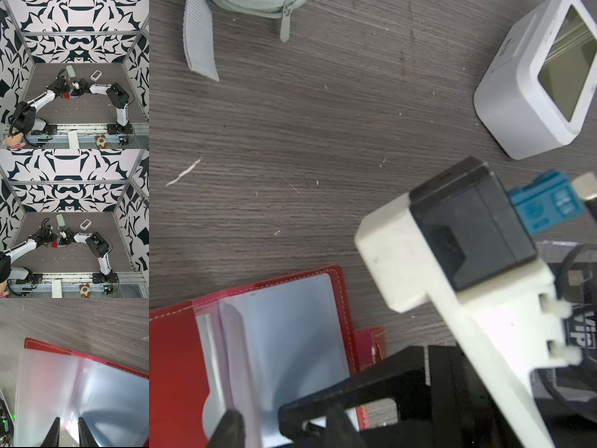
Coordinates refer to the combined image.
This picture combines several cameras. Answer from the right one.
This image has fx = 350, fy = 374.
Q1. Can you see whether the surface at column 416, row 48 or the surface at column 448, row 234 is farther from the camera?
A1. The surface at column 416, row 48 is farther.

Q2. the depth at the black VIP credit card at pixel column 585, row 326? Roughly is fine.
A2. 29 cm from the camera.

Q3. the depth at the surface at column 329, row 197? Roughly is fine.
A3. The depth is 22 cm.

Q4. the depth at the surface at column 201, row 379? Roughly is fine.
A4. Its depth is about 15 cm.

